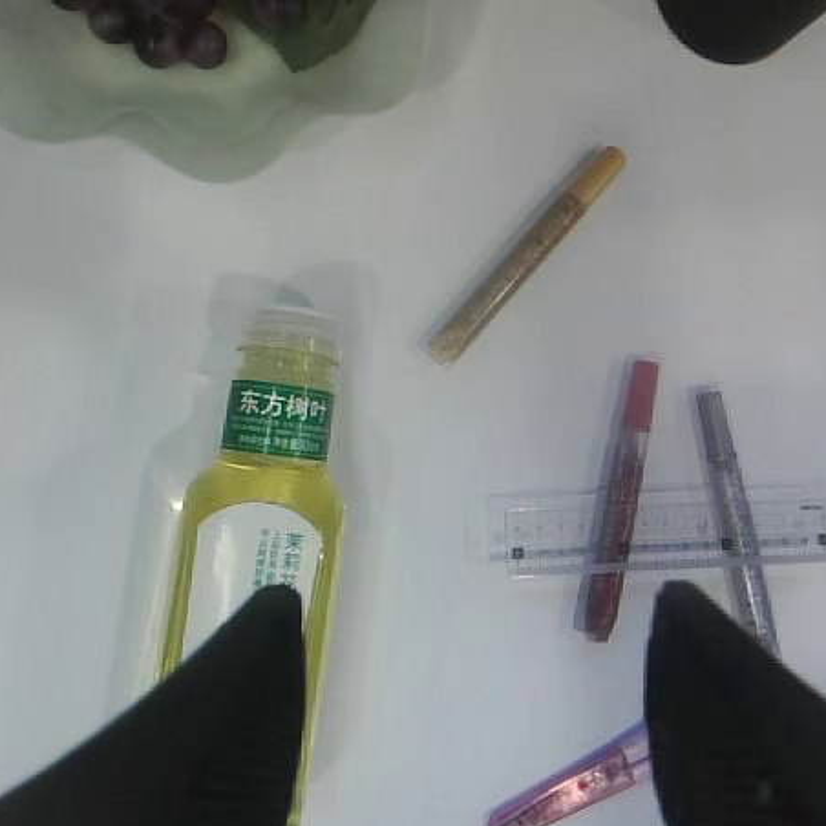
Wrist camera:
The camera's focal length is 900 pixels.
The ruler at (662, 530): how far in front of the fingers, along the direction the hand points (mm)? Tell me briefly. Answer: Looks like 267 millimetres.
How far should the hand move laterally to line up with the ruler at (662, 530) (mm)? Tell me briefly. Answer: Close to 89 millimetres to the right.
